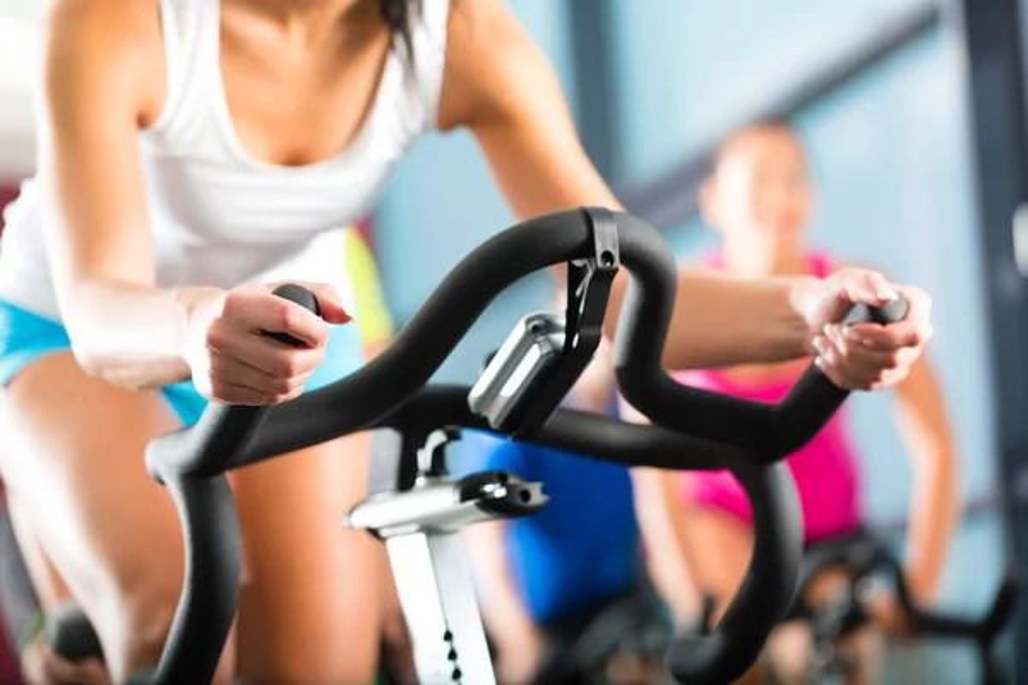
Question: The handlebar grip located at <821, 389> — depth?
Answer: 173.6 centimetres.

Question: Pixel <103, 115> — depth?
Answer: 176.6 centimetres.

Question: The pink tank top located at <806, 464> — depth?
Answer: 291.2 centimetres.

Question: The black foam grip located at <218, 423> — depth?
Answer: 159.4 centimetres.

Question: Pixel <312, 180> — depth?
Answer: 188.0 centimetres.

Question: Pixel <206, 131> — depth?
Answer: 184.2 centimetres.

